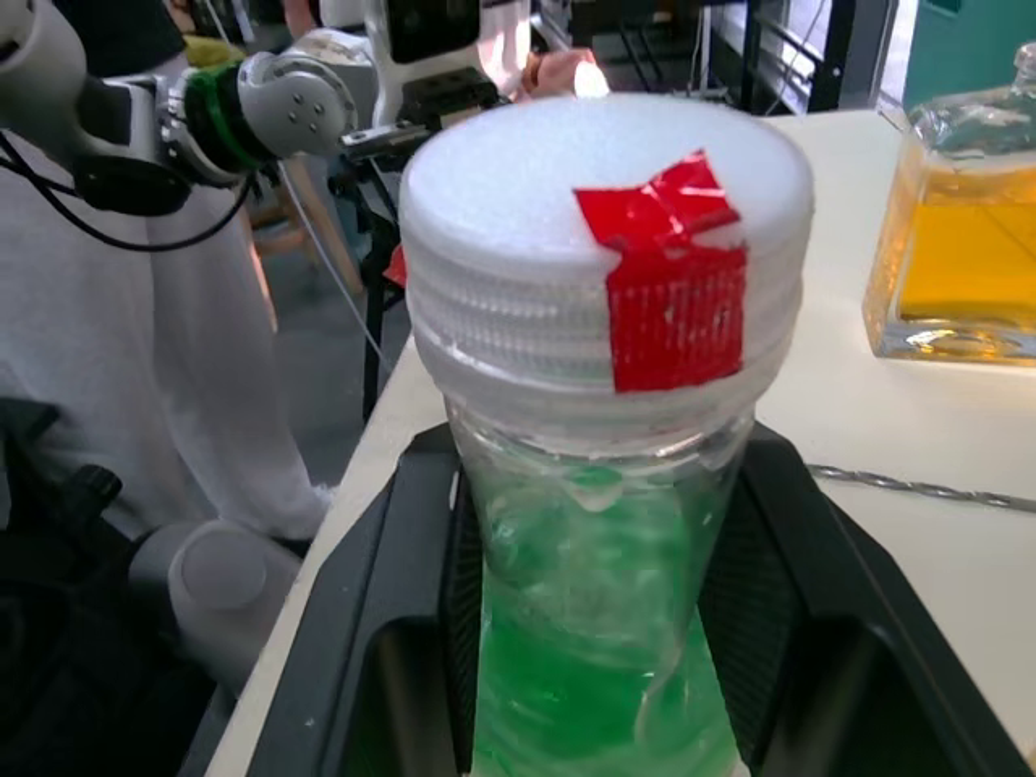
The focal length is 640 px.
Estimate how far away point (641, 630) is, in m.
0.08
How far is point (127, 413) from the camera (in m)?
0.74
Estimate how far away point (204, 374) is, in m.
0.85
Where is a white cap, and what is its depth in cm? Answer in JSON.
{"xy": [509, 271], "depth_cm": 5.4}
